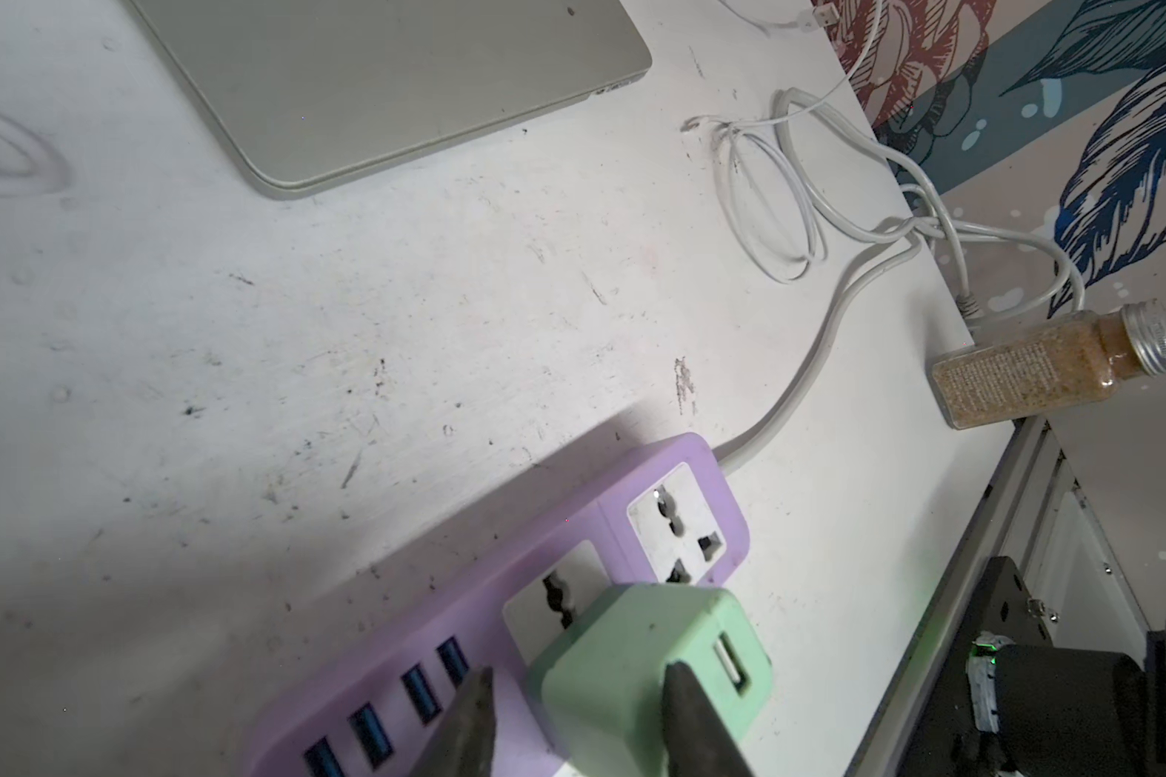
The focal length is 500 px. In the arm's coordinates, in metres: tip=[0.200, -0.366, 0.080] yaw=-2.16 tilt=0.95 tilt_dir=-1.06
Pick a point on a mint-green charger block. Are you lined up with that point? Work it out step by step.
Mint-green charger block: at (651, 624)
Spot straight below the gripper: (451, 655)
Error right in the picture: about 0.026 m
Error up in the picture: about 0.009 m
Picture right, in the arm's axes = (cos(yaw), sin(yaw)) = (cos(-2.16), sin(-2.16)) = (-0.556, -0.831)
Picture up, in the arm's axes = (-sin(yaw), cos(yaw)) = (0.831, -0.556)
Move = error right * picture right + error up * picture up = 0.026 * (-0.556, -0.831) + 0.009 * (0.831, -0.556) = (-0.007, -0.027) m
Target = tip + move = (0.200, -0.366) + (-0.007, -0.027) = (0.193, -0.393) m
Length of the move = sqrt((-0.007)^2 + (-0.027)^2) = 0.028 m
Lined up (within 0.02 m)? 0.028 >= 0.02, so no
